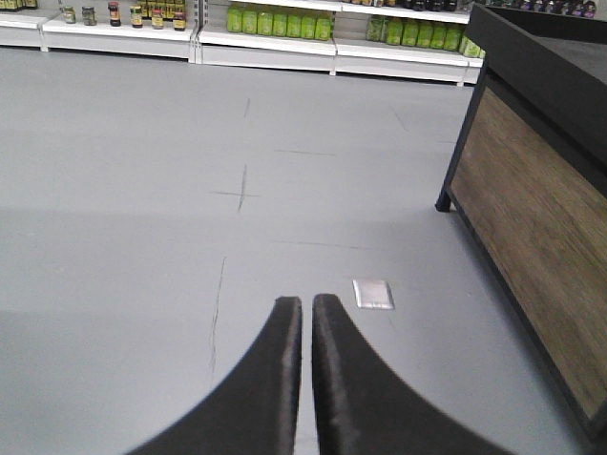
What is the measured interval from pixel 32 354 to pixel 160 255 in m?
0.462

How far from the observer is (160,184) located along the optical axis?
188.7 centimetres

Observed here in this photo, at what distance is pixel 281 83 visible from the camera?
9.790ft

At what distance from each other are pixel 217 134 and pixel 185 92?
589 millimetres

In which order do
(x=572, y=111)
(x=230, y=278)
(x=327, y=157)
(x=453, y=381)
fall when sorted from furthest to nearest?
(x=327, y=157) > (x=230, y=278) > (x=453, y=381) > (x=572, y=111)

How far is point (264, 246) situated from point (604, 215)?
992 millimetres

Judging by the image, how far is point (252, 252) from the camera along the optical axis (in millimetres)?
1601

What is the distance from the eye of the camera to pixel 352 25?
3.342 meters

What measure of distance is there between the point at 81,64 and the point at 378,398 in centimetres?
329.5

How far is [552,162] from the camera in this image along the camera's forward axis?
1202 mm

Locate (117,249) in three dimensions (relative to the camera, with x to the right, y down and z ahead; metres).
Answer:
(-0.601, 0.071, 1.545)

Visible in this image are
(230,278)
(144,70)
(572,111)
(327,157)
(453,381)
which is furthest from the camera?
(144,70)

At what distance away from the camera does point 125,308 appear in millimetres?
1346

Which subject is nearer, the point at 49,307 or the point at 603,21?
the point at 49,307

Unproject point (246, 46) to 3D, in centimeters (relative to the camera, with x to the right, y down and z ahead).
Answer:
(-37.0, -118.3, 306.2)

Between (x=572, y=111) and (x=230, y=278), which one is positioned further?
(x=230, y=278)

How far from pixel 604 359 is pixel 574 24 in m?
1.144

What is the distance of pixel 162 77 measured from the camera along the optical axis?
9.376ft

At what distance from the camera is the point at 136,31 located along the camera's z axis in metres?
3.014

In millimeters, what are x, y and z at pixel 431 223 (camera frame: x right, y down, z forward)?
(499, -15, 1848)

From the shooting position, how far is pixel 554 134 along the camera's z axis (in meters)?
1.179

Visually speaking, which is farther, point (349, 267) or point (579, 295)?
point (349, 267)

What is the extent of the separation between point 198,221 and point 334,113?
1287 mm
